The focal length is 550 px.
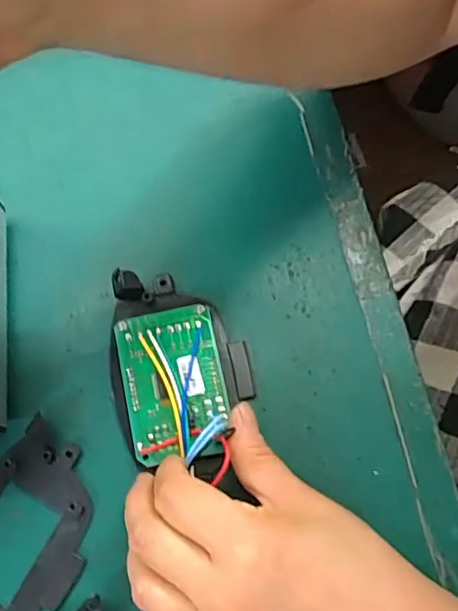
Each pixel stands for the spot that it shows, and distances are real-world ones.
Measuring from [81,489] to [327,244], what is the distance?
180 millimetres

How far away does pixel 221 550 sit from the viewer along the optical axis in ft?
0.63

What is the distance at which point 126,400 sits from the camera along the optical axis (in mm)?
271

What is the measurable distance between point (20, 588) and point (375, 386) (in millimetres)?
202

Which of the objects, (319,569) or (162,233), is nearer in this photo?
(319,569)

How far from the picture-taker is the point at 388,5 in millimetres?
240

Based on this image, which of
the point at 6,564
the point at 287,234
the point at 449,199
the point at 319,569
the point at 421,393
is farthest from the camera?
the point at 449,199

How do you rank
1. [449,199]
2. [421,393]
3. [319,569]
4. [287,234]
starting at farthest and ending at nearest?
[449,199]
[287,234]
[421,393]
[319,569]

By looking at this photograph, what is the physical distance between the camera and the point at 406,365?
0.931 ft

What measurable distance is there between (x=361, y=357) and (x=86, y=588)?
0.18 m

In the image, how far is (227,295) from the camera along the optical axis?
0.965 ft

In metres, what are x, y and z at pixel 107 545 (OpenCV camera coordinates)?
(-0.059, 0.117, 0.245)

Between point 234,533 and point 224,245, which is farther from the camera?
point 224,245

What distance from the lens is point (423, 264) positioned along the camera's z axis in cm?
43.3

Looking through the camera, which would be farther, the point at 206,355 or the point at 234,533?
the point at 206,355

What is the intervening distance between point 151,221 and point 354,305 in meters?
0.11

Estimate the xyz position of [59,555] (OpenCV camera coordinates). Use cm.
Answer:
(-8.4, 12.3, 24.4)

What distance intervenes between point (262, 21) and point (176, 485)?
167mm

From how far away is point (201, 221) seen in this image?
12.09 inches

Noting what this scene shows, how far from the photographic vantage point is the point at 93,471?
0.852 ft

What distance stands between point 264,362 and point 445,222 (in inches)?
10.30

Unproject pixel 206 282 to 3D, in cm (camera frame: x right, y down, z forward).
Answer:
(-1.3, -1.0, 29.7)

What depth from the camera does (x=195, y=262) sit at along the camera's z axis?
30.1 cm
